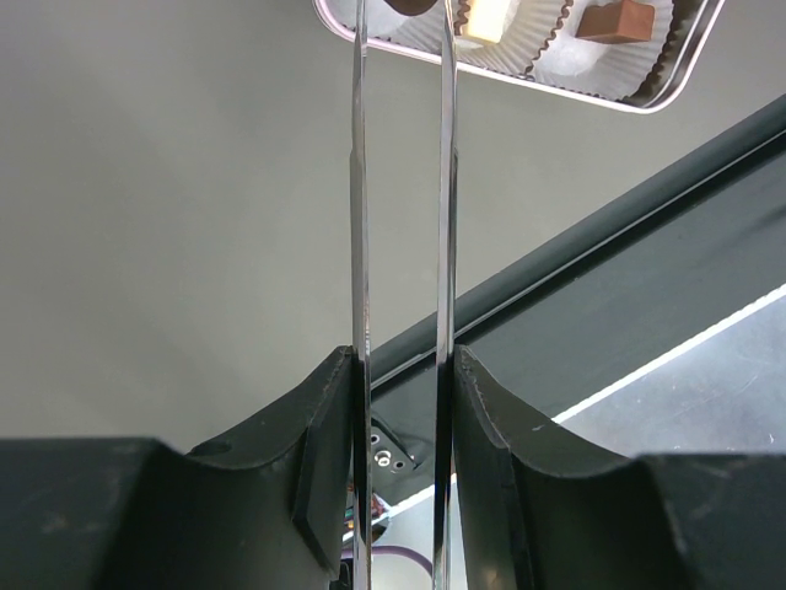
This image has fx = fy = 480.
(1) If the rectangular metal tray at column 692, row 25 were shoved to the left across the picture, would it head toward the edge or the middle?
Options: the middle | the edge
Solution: the middle
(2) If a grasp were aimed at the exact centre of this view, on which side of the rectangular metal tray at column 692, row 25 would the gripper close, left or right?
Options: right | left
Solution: left
